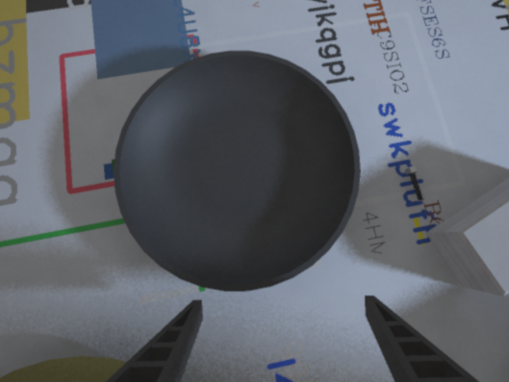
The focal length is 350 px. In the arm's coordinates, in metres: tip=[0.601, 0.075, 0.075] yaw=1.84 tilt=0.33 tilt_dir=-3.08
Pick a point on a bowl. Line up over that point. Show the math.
Bowl: pixel (237, 170)
Where the gripper would land: (278, 296)
Error right in the image ≈ -0.022 m
Error up in the image ≈ 0.067 m
Image right, in the arm's axes = (cos(yaw), sin(yaw)) = (cos(1.84), sin(1.84)) = (-0.266, 0.964)
Image up, in the arm's axes = (-sin(yaw), cos(yaw)) = (-0.964, -0.266)
Move = error right * image right + error up * image up = -0.022 * (-0.266, 0.964) + 0.067 * (-0.964, -0.266) = (-0.059, -0.039) m
New position = tip + move = (0.601, 0.075) + (-0.059, -0.039) = (0.542, 0.036) m
Length of the move = sqrt((-0.059)^2 + (-0.039)^2) = 0.071 m
Lined up to begin with (within 0.02 m)? 0.071 >= 0.02, so no
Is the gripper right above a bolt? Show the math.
Bolt: pixel (415, 182)
Where the gripper would land: (278, 296)
Error right in the image ≈ 0.078 m
Error up in the image ≈ 0.058 m
Image right, in the arm's axes = (cos(yaw), sin(yaw)) = (cos(1.84), sin(1.84)) = (-0.266, 0.964)
Image up, in the arm's axes = (-sin(yaw), cos(yaw)) = (-0.964, -0.266)
Move = error right * image right + error up * image up = 0.078 * (-0.266, 0.964) + 0.058 * (-0.964, -0.266) = (-0.077, 0.060) m
New position = tip + move = (0.601, 0.075) + (-0.077, 0.060) = (0.524, 0.135) m
Length of the move = sqrt((-0.077)^2 + 0.060^2) = 0.098 m
Lined up (within 0.02 m)? 0.098 >= 0.02, so no
